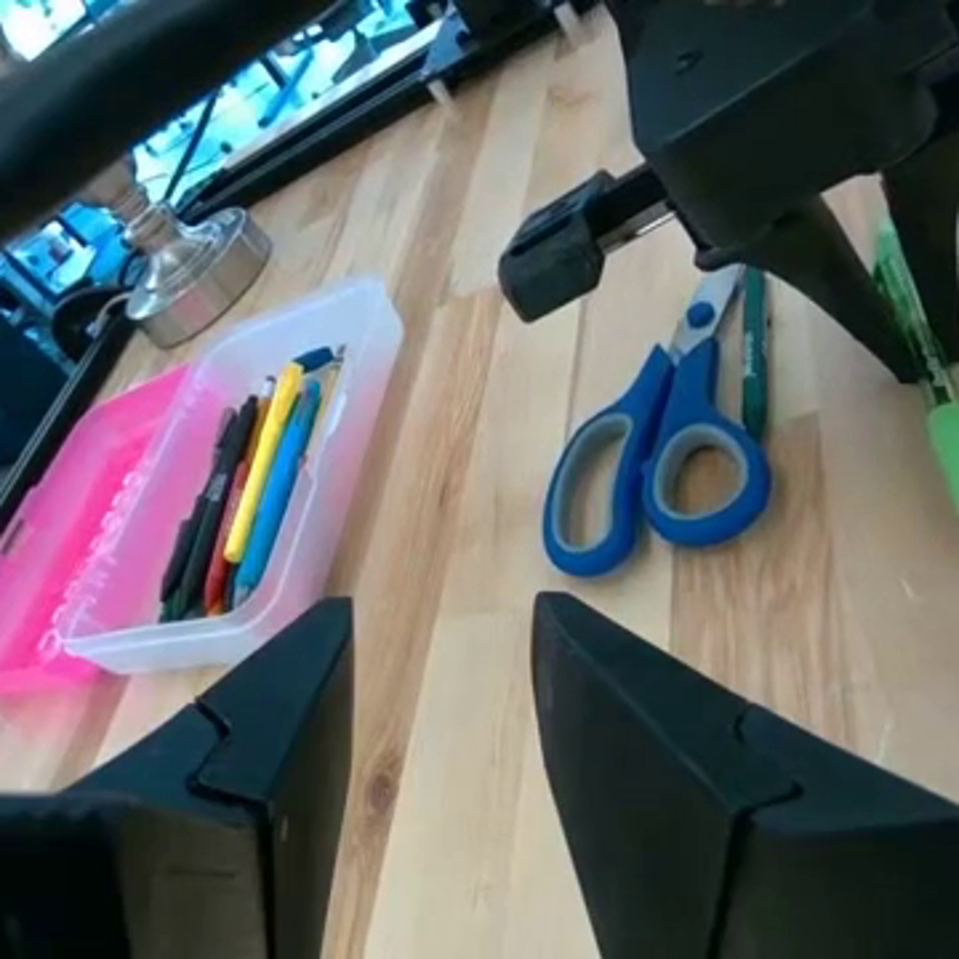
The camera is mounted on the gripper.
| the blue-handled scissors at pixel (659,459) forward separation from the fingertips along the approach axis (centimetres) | 17.6 |
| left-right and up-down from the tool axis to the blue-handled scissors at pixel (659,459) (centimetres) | right: 8.6, then down: 3.3 |
